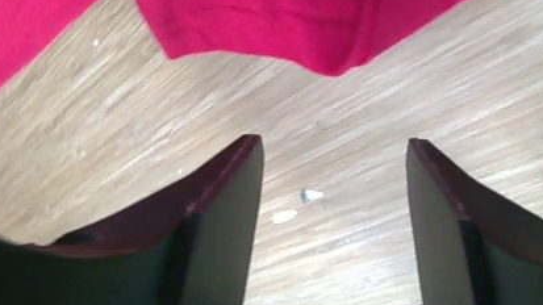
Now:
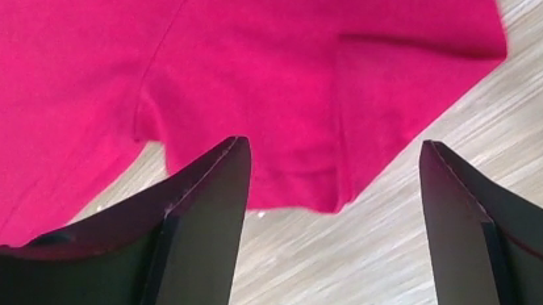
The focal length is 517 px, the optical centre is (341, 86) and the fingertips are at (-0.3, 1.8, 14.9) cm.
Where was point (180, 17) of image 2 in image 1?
out of view
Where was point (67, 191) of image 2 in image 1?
[36, 11]
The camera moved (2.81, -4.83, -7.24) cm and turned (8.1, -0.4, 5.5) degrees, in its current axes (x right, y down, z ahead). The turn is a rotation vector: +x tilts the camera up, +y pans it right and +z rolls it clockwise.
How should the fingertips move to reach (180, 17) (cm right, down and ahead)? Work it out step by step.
Same point in image 1: out of view, so can't triangulate
Depth ≈ 22.0 cm
Right of the camera = (x - centre x) × depth / focal length = (180 - 341) × 22.0 / 517 = -6.9 cm
Down from the camera = (y - centre y) × depth / focal length = (17 - 86) × 22.0 / 517 = -2.9 cm
From the fingertips = (right, down, depth) - fingertips = (-6.9, -2.9, 22.0) - (-0.3, 1.8, 14.9) = (-6.6, -4.7, 7.1) cm
Is that point where the fingertips would close? no
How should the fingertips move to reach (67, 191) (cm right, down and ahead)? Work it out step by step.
Same point in image 1: (36, 11)
Lens distortion: small
Corrected for the turn = (36, 11) rotated by (-8.1, 0.4, -5.5) degrees = (41, 114)
Parallax in y = 114 - 191 = -77 px
Pixels from centre = 114 - 86 = 28 px
Depth = (focal length × move down - pixels from centre × move ahead) / parallax = (517 × (-4.83) - 28 × (-7.24)) / (-77) = (-2497.11 - (-202.72)) / (-77) = -2294.39 / (-77) = 29.8 cm
Right of the camera ≈ -15.9 cm
Down from the camera ≈ 6.1 cm
From the fingertips = (right, down, depth) - fingertips = (-15.9, 6.1, 29.8) - (-0.3, 1.8, 14.9) = (-15.6, 4.3, 14.9) cm
Is that point where the fingertips would close? no
